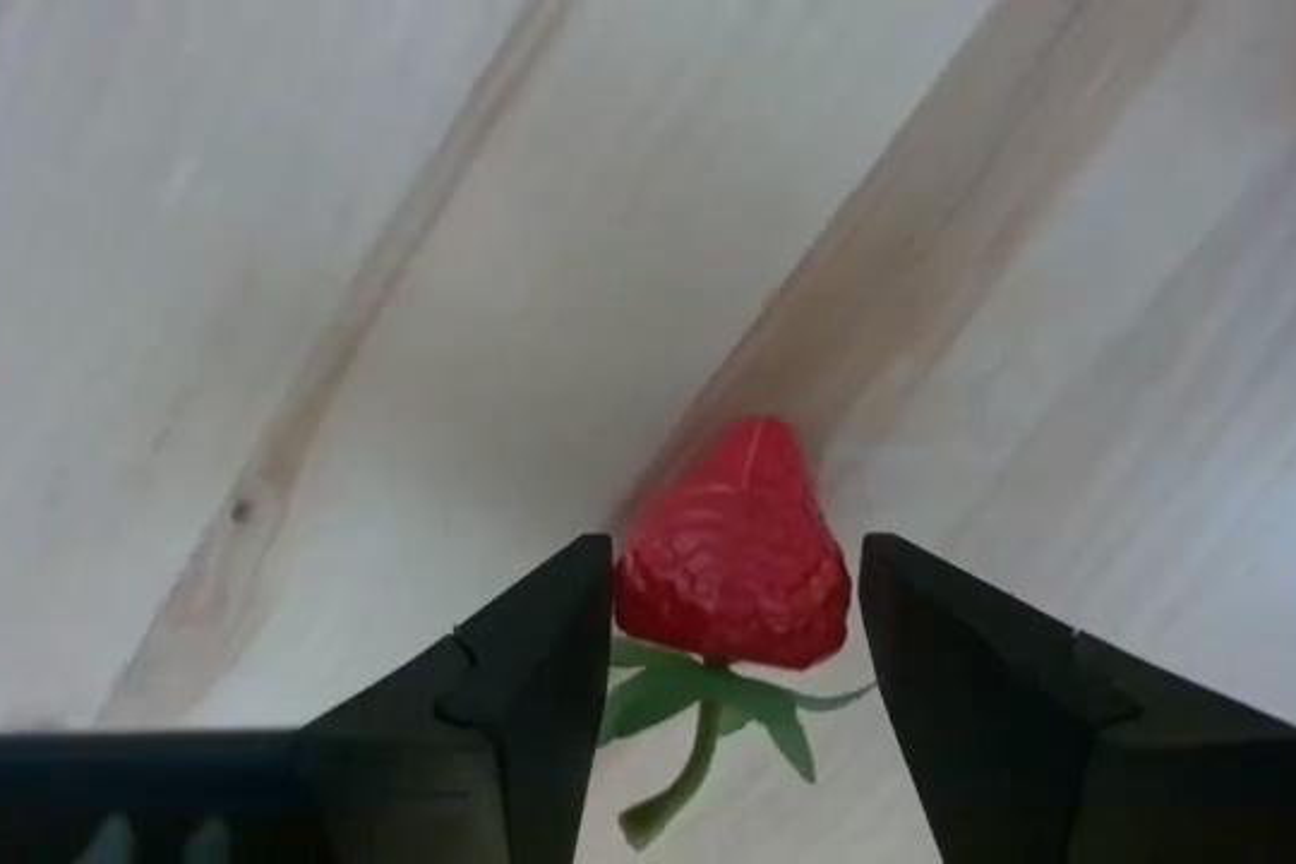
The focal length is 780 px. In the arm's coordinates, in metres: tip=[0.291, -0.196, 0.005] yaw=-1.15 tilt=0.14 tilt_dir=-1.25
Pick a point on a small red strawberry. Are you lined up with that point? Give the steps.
Small red strawberry: pixel (735, 572)
Where the gripper would land: (742, 574)
Gap right in the picture ≈ -0.004 m
Gap up in the picture ≈ 0.008 m
Picture right, in the arm's axes = (cos(yaw), sin(yaw)) = (cos(-1.15), sin(-1.15)) = (0.408, -0.913)
Picture up, in the arm's axes = (-sin(yaw), cos(yaw)) = (0.913, 0.408)
Move = gap right * picture right + gap up * picture up = -0.004 * (0.408, -0.913) + 0.008 * (0.913, 0.408) = (0.006, 0.007) m
Target = tip + move = (0.291, -0.196) + (0.006, 0.007) = (0.297, -0.189) m
Distance to move = sqrt(0.006^2 + 0.007^2) = 0.009 m
Lined up (within 0.02 m)? 0.009 < 0.02, so yes
